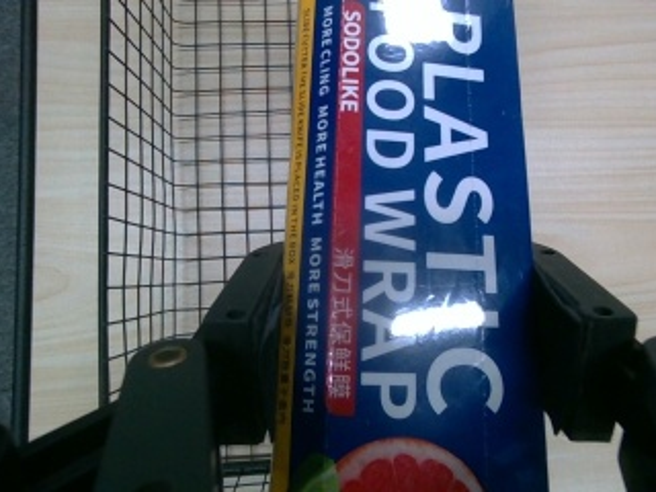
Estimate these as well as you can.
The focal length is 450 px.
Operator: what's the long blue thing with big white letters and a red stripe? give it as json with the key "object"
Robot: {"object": "box of plastic food wrap"}
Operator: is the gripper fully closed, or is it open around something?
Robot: open around something
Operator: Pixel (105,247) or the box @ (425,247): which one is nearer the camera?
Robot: The box @ (425,247).
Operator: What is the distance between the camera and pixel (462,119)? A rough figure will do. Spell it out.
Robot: Nine centimetres.
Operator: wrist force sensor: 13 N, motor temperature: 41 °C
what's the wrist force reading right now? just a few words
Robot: 13 N
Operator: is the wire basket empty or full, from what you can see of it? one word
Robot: empty
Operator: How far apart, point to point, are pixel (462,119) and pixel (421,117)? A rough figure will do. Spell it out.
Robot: One centimetre.
